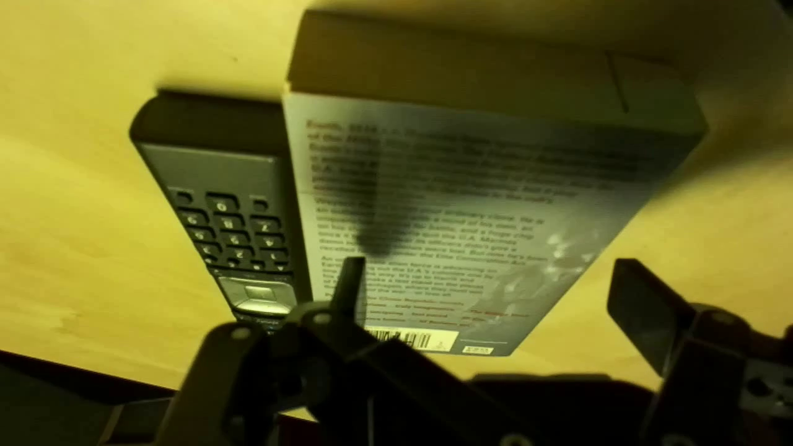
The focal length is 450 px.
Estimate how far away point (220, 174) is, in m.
0.145
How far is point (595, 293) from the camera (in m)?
0.251
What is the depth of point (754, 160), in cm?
16.2
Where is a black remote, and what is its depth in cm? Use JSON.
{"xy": [210, 140], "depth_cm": 13.8}
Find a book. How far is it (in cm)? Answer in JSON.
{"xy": [486, 147], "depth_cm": 11.6}
